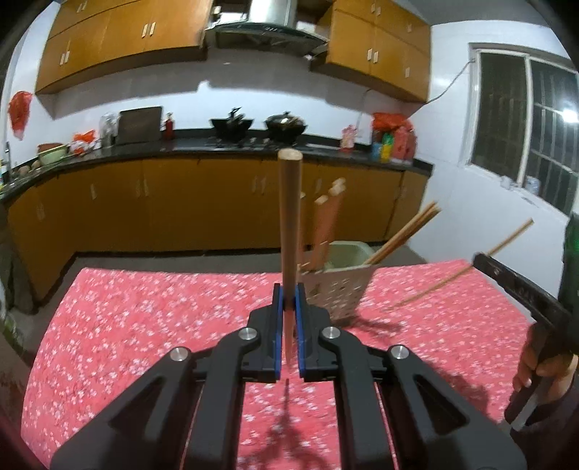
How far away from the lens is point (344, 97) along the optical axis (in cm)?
175.3

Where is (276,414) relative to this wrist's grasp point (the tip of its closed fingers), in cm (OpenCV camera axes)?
(-1.5, 19.7, 8.9)

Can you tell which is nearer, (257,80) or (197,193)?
(197,193)

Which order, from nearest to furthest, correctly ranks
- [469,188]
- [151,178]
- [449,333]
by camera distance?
[449,333] → [151,178] → [469,188]

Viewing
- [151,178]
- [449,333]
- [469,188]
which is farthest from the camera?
[469,188]

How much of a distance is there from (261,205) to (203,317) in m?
1.17

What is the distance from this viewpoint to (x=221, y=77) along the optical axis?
141.5cm

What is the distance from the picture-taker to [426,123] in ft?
5.47

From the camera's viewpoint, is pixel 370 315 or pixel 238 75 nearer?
pixel 370 315

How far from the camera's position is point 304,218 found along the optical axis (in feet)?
5.27

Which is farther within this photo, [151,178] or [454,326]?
[151,178]

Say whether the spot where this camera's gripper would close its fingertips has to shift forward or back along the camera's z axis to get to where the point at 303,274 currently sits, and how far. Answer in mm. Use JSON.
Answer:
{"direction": "forward", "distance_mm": 138}

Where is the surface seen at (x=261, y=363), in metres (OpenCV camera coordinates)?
(-0.009, 0.043, 0.066)

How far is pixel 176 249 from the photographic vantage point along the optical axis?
4.748ft

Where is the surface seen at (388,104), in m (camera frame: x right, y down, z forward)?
(1.057, -1.389, 1.876)

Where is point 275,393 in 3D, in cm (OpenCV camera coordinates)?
(-1.8, 21.6, 24.9)

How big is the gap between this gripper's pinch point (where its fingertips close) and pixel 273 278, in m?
0.34

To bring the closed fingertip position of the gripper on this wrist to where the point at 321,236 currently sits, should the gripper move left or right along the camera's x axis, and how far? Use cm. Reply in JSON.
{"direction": "right", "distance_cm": 3.0}

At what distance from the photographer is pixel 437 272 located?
1.870 ft

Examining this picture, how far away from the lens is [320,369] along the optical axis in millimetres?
65

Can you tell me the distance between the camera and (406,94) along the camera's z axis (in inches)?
61.93

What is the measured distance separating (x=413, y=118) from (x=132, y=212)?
2636 mm

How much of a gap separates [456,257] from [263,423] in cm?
196.7

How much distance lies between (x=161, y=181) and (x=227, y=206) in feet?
1.54

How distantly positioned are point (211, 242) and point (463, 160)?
2169mm

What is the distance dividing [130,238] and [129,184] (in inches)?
15.85

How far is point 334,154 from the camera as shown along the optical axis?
58.50 inches
